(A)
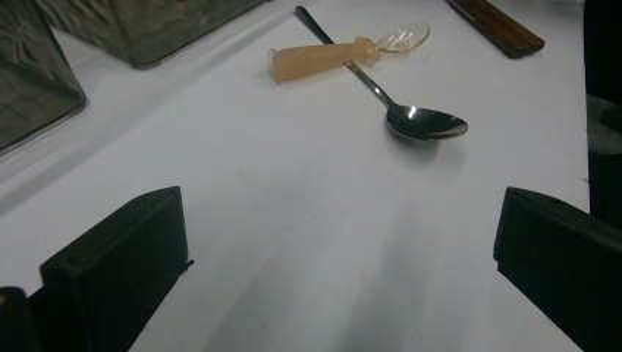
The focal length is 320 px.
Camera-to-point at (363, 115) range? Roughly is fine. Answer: Roughly 20 centimetres
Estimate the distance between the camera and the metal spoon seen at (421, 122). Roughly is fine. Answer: Roughly 18 centimetres
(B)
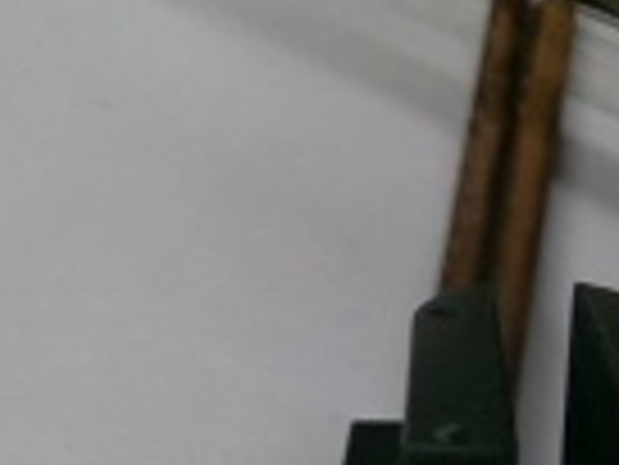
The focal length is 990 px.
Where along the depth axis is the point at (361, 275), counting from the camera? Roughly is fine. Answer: Roughly 15 centimetres
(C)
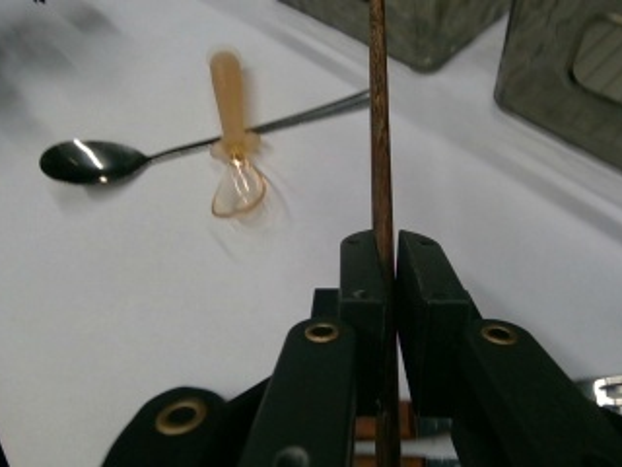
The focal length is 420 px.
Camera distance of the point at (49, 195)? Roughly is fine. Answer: Roughly 25 centimetres
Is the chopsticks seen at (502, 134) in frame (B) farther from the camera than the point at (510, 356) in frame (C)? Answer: Yes
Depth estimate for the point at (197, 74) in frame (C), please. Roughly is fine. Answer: Roughly 28 centimetres
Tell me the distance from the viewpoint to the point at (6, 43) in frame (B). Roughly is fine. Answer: Roughly 18 centimetres
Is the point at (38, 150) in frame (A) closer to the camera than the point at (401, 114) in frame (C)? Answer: Yes
